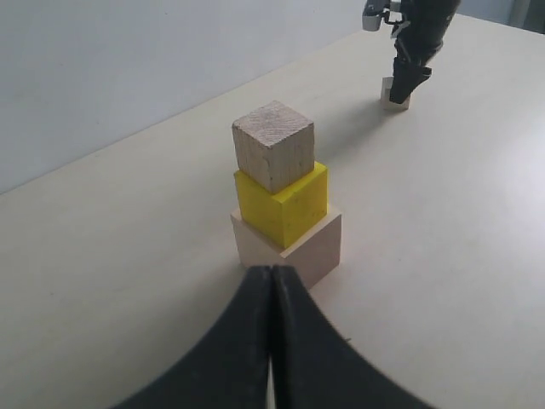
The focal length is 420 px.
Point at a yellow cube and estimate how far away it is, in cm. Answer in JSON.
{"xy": [284, 215], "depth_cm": 35.2}
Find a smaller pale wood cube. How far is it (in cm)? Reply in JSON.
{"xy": [315, 255], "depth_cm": 41.2}
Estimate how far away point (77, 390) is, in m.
0.383
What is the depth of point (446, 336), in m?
0.389
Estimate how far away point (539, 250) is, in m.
0.451
